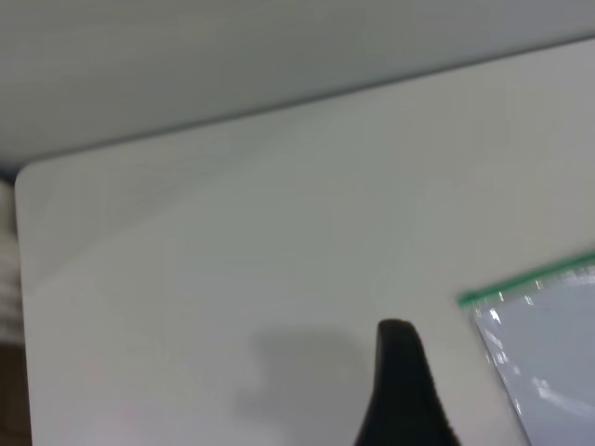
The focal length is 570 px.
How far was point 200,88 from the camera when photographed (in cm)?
62.9

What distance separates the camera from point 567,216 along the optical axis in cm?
62.8

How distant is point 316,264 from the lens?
25.23 inches

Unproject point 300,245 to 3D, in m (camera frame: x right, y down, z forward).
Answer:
(-0.004, 0.018, 0.647)

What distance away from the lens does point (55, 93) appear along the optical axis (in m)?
0.583

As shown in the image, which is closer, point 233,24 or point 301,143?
point 233,24

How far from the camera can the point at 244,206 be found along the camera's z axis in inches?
26.17

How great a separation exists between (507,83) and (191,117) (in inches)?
14.76

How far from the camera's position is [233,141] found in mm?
686

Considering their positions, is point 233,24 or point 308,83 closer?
point 233,24

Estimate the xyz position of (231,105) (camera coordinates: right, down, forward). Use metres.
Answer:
(-0.086, -0.148, 0.677)

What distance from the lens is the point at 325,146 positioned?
674mm

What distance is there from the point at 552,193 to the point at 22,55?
21.80 inches

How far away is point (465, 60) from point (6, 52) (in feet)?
1.624

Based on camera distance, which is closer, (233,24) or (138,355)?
(233,24)

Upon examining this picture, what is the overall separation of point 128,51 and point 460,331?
43.7 cm

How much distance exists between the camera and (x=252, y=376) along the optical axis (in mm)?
617

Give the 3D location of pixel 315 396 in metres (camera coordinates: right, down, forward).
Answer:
(0.012, 0.177, 0.607)

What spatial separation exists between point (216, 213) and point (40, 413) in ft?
0.951

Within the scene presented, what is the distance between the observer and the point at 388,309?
2.040 feet

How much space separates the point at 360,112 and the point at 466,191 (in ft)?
0.510
